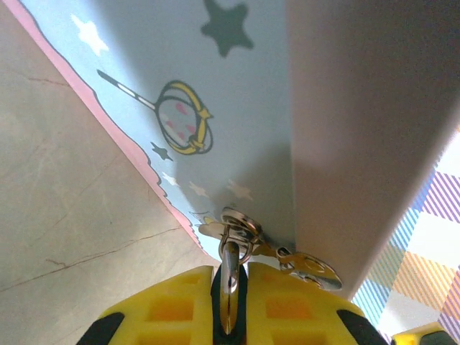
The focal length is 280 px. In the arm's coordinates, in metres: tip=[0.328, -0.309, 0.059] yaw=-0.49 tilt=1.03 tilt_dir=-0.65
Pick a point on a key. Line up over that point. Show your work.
Key: pixel (313, 267)
Going straight down, the gripper lands at: (143, 236)
Error right in the image ≈ 0.007 m
Error up in the image ≈ 0.014 m (as if seen from straight overhead; perspective puts the point's pixel below the landing spot)
Image right, in the arm's axes = (cos(yaw), sin(yaw)) = (cos(-0.49), sin(-0.49)) = (0.882, -0.471)
Image up, in the arm's axes = (-sin(yaw), cos(yaw)) = (0.471, 0.882)
Move = error right × image right + error up × image up = 0.007 × (0.882, -0.471) + 0.014 × (0.471, 0.882) = (0.013, 0.009) m
Target = tip + move = (0.328, -0.309) + (0.013, 0.009) = (0.341, -0.300) m
Distance to move = √(0.013² + 0.009²) = 0.016 m
Lined up before the move (within 0.02 m)? 0.016 < 0.02, so yes
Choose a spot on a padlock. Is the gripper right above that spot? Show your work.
Padlock: pixel (230, 277)
Going straight down, the gripper lands at: (143, 236)
Error right in the image ≈ -0.008 m (as if seen from straight overhead; perspective puts the point's pixel right of the landing spot)
Error up in the image ≈ 0.016 m (as if seen from straight overhead; perspective puts the point's pixel below the landing spot)
Image right, in the arm's axes = (cos(yaw), sin(yaw)) = (cos(-0.49), sin(-0.49)) = (0.882, -0.471)
Image up, in the arm's axes = (-sin(yaw), cos(yaw)) = (0.471, 0.882)
Move = error right × image right + error up × image up = -0.008 × (0.882, -0.471) + 0.016 × (0.471, 0.882) = (0.000, 0.018) m
Target = tip + move = (0.328, -0.309) + (0.000, 0.018) = (0.328, -0.291) m
Distance to move = √(0.000² + 0.018²) = 0.018 m
Lined up (within 0.02 m)? 0.018 < 0.02, so yes
